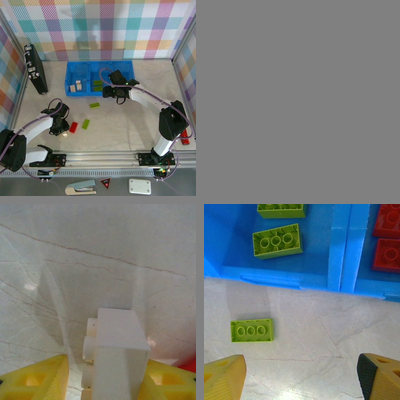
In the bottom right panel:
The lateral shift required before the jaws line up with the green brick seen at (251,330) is 7.1 cm left.
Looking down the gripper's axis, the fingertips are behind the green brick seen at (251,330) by 12.1 cm.
